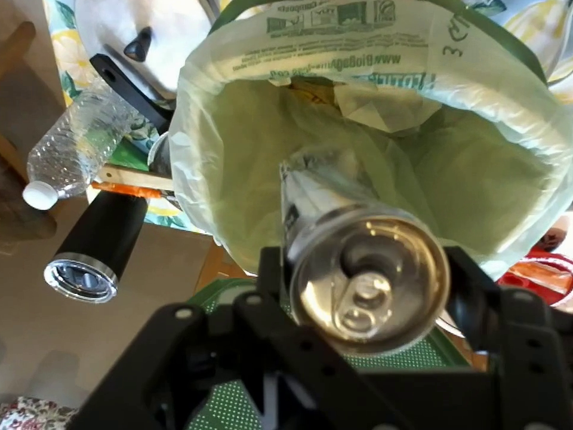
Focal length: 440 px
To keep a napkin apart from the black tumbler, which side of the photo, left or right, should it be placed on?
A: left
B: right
B

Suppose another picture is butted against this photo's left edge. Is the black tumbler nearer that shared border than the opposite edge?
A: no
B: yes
B

